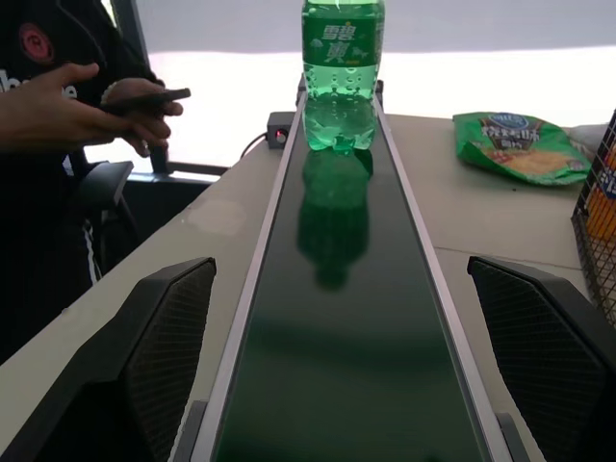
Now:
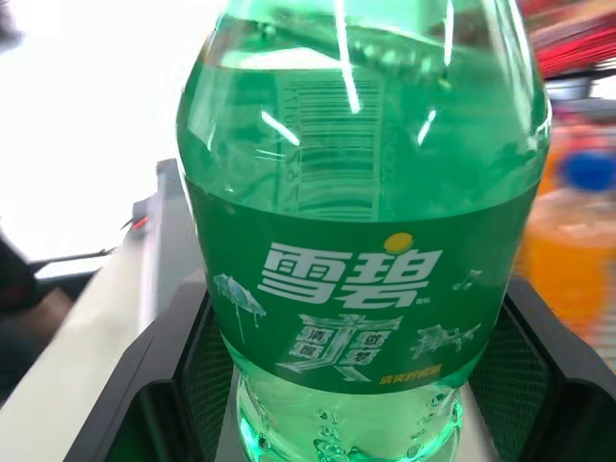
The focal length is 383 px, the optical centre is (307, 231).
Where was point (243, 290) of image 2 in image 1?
moved
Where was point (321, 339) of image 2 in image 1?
moved
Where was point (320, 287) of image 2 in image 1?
moved
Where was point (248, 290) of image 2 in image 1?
moved
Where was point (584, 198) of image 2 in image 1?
out of view
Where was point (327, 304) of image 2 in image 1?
moved
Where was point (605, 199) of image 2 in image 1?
out of view
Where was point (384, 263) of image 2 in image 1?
moved
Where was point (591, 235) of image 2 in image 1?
out of view
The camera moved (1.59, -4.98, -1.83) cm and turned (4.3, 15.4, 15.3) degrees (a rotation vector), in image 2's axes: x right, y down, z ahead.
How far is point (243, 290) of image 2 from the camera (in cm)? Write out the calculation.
Same point in image 1: it moved, so can't triangulate
Estimated depth ~ 5.8 cm
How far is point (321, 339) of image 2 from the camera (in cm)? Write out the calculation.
Same point in image 1: it moved, so can't triangulate
Estimated depth ~ 5.8 cm
